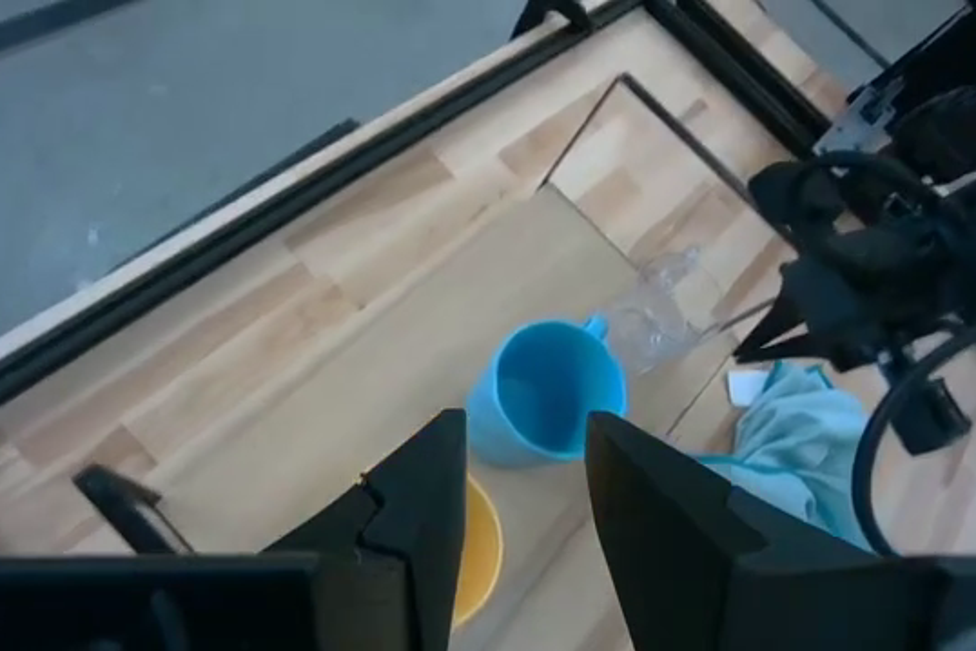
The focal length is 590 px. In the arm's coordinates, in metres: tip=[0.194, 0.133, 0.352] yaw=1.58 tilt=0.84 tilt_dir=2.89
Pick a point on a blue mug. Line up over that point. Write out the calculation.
Blue mug: at (552, 379)
Where the gripper would land: (352, 571)
Gap right in the image ≈ 0.123 m
Gap up in the image ≈ 0.127 m
Image right, in the arm's axes = (cos(yaw), sin(yaw)) = (cos(1.58), sin(1.58)) = (-0.009, 1.000)
Image up, in the arm's axes = (-sin(yaw), cos(yaw)) = (-1.000, -0.009)
Move = gap right × image right + gap up × image up = 0.123 × (-0.009, 1.000) + 0.127 × (-1.000, -0.009) = (-0.128, 0.122) m
Target = tip + move = (0.194, 0.133) + (-0.128, 0.122) = (0.066, 0.255) m
Length of the move = √((-0.128)² + 0.122²) = 0.177 m
Lined up to begin with (within 0.02 m)? 0.177 ≥ 0.02, so no
